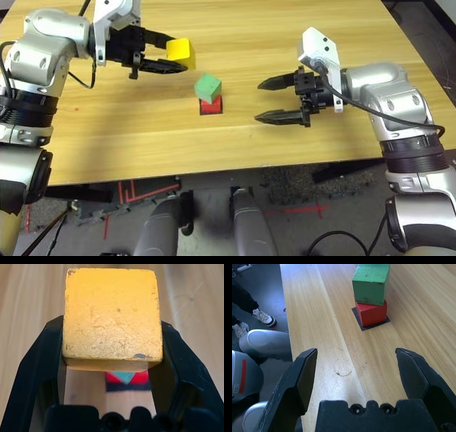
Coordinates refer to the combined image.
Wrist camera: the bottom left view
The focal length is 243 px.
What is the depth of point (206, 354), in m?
0.26
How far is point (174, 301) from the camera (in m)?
0.30
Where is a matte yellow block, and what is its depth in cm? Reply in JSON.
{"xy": [111, 317], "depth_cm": 9.7}
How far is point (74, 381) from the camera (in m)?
0.27
